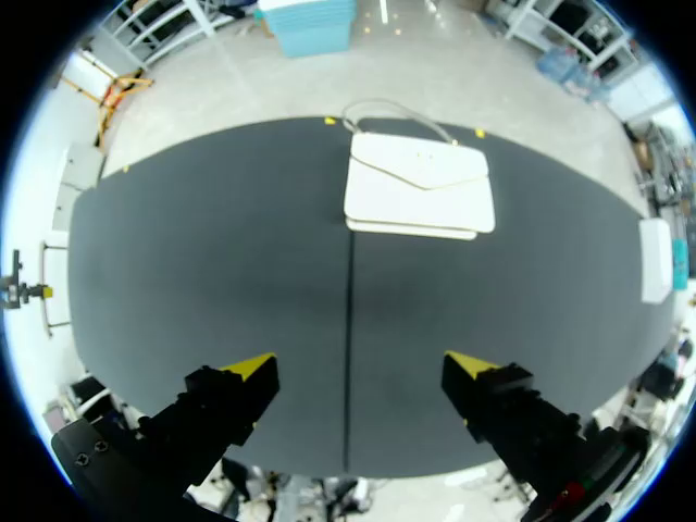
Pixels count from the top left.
Query: In the actual world, the spot at (350, 253) is how far from the spot at (542, 245), in centimetres?
Result: 35.2
Query: depth from camera for the spot at (350, 253)
In centimetres, please.
Result: 32.9
Query: Q: distance between the spot at (404, 386) and the spot at (232, 214), in centimetres?
Result: 39.1
Query: depth from camera for the spot at (359, 237)
In centimetres, please.
Result: 32.9
Query: Tell me the distance from the viewpoint to the spot at (518, 248). In centimetres, please.
Result: 32.7
Query: How far does the camera sit from the spot at (209, 280), in centimetres?
Result: 33.0
Query: the depth at the spot at (404, 386), in centimetres?
Result: 32.8
